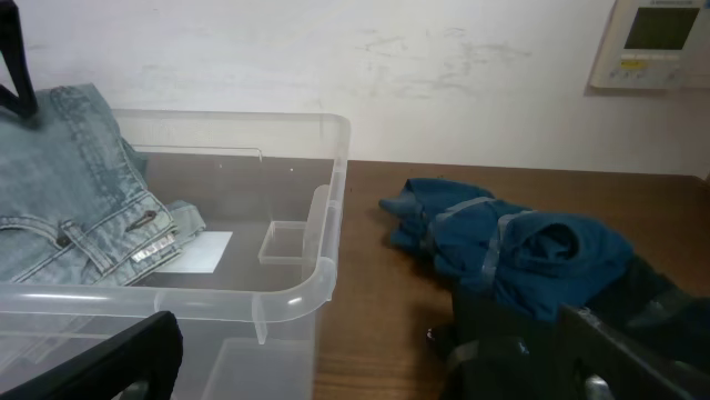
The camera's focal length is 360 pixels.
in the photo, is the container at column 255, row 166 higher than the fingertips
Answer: yes
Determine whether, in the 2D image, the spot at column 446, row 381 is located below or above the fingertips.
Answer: below
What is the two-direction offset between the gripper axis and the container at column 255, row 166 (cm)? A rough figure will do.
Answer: left by 11, down by 6
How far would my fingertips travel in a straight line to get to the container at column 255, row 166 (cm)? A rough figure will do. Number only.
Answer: 34
